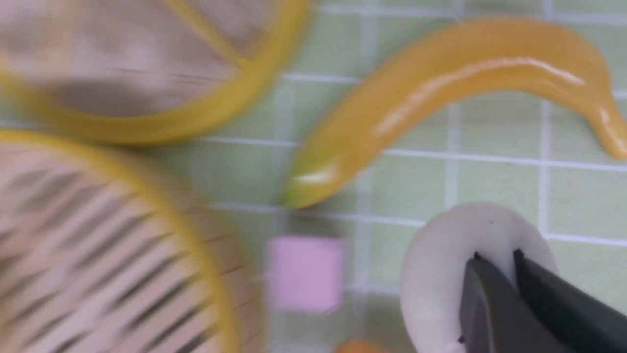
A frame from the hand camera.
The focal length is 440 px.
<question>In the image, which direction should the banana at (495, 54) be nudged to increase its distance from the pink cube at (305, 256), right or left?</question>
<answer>right</answer>
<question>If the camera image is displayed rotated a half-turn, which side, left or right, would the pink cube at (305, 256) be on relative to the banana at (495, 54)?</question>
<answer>right</answer>
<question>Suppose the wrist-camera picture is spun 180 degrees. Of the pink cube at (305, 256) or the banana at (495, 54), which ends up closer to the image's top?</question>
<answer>the pink cube</answer>
